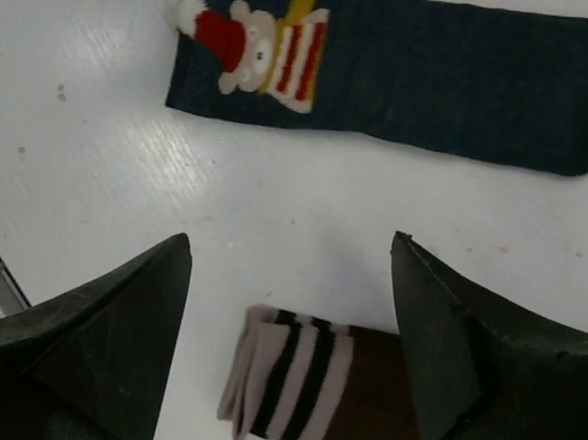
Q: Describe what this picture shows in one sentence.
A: Two dark gripper fingers reach over a white surface holding a dark blue fabric item with a cartoon character in a red hat and a folded brown fabric item with a pinkish, black-striped end.
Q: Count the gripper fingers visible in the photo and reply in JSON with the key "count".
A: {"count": 2}
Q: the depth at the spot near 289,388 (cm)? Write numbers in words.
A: twenty-six centimetres
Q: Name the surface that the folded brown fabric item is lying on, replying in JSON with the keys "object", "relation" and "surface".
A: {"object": "folded brown fabric item", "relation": "on", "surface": "white surface"}
